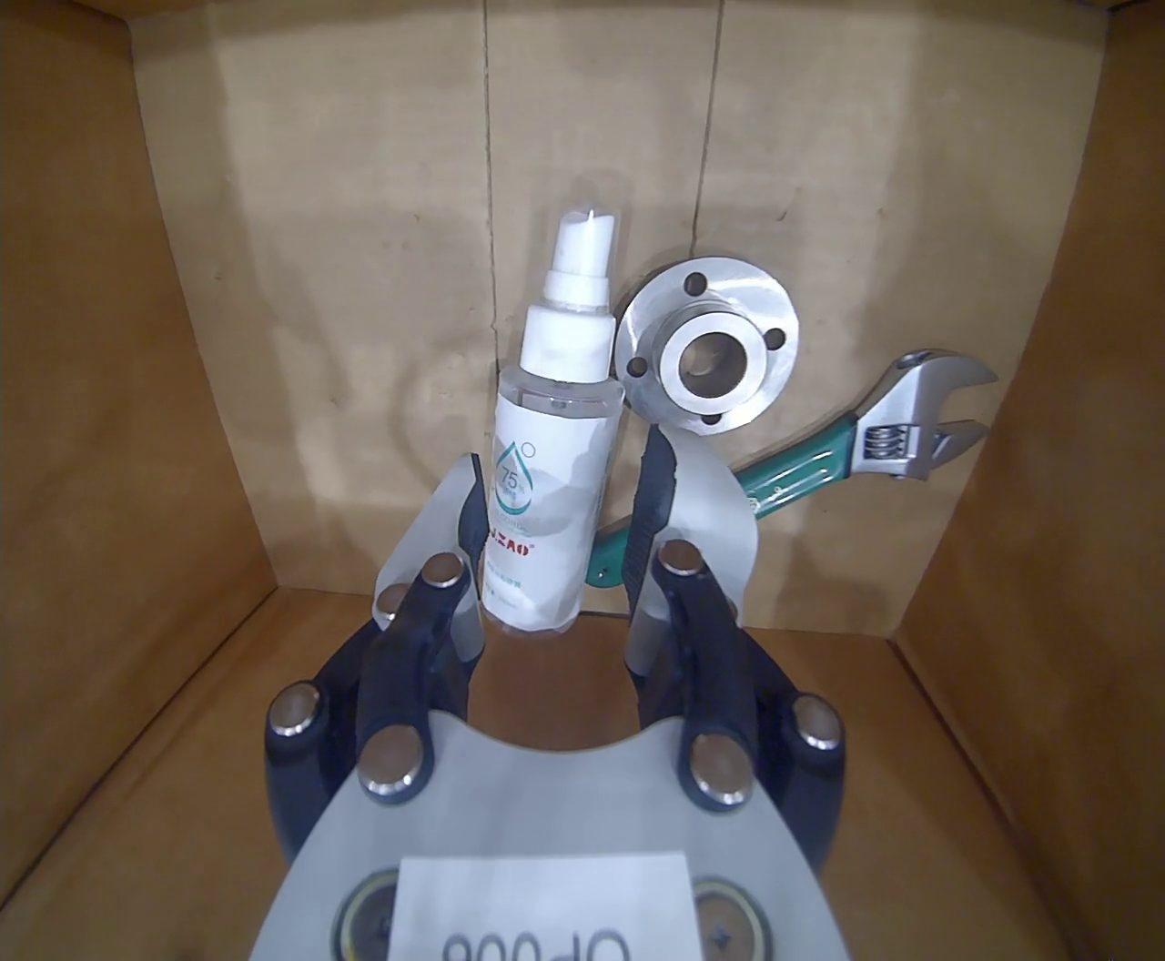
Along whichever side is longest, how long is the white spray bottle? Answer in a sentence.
At full length, the white spray bottle measures close to 13.5 centimeters.
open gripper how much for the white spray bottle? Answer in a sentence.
A gripper closing on the white spray bottle needs an opening of about 3.7 centimeters.
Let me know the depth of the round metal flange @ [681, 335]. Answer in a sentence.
In camera coordinates, the round metal flange @ [681, 335] has a depth of 12.9 centimeters.
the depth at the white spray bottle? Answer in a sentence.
The distance from the camera to the white spray bottle is 12.5 centimeters.
